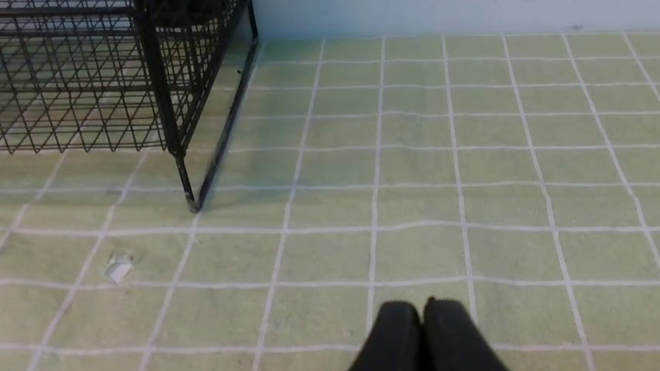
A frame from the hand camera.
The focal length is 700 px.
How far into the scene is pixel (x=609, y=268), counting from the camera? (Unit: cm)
33.7 cm
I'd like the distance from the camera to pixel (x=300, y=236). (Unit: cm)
37.8 cm
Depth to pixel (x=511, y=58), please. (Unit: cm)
53.2 cm
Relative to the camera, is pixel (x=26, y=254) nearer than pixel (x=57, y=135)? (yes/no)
Yes
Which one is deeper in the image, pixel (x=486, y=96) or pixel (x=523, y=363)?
Pixel (x=486, y=96)
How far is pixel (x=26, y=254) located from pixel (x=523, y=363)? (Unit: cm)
26.0 cm
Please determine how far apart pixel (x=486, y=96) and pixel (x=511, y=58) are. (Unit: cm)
6.5 cm
